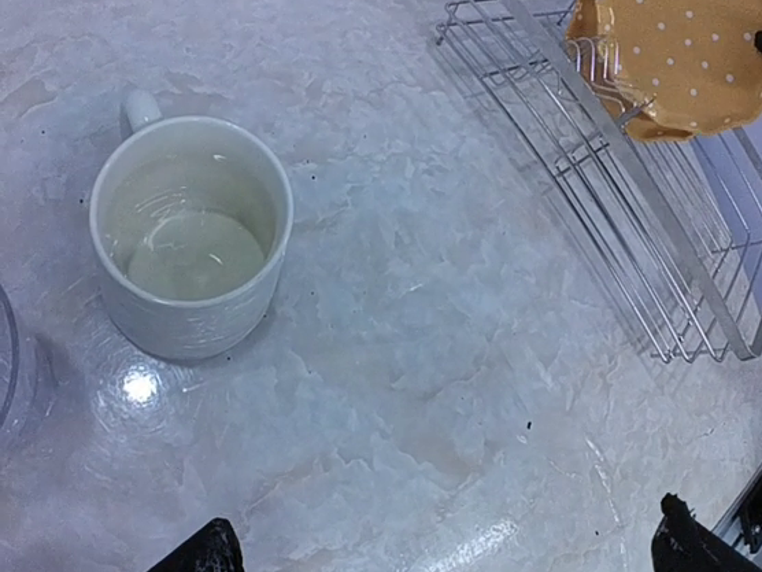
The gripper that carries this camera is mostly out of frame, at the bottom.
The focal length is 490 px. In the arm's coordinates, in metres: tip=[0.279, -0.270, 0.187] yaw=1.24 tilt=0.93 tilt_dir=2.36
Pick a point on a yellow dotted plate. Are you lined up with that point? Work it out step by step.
Yellow dotted plate: pixel (683, 30)
Where the gripper would land if it went straight down: (280, 500)
Gap right in the image ≈ 0.255 m
Gap up in the image ≈ 0.355 m
Image right, in the arm's axes = (cos(yaw), sin(yaw)) = (cos(1.24), sin(1.24)) = (0.325, 0.946)
Image up, in the arm's axes = (-sin(yaw), cos(yaw)) = (-0.946, 0.325)
Move = gap right × image right + gap up × image up = 0.255 × (0.325, 0.946) + 0.355 × (-0.946, 0.325) = (-0.253, 0.357) m
Target = tip + move = (0.279, -0.270) + (-0.253, 0.357) = (0.026, 0.087) m
Distance to move = √((-0.253)² + 0.357²) = 0.438 m
Lined up (within 0.02 m)? 0.438 ≥ 0.02, so no
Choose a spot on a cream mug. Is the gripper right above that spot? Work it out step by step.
Cream mug: pixel (189, 210)
Where the gripper would land if it went straight down: (280, 500)
Gap right in the image ≈ -0.070 m
Gap up in the image ≈ 0.157 m
Image right, in the arm's axes = (cos(yaw), sin(yaw)) = (cos(1.24), sin(1.24)) = (0.325, 0.946)
Image up, in the arm's axes = (-sin(yaw), cos(yaw)) = (-0.946, 0.325)
Move = gap right × image right + gap up × image up = -0.070 × (0.325, 0.946) + 0.157 × (-0.946, 0.325) = (-0.171, -0.015) m
Target = tip + move = (0.279, -0.270) + (-0.171, -0.015) = (0.108, -0.285) m
Distance to move = √((-0.171)² + (-0.015)²) = 0.172 m
Lined up (within 0.02 m)? 0.172 ≥ 0.02, so no
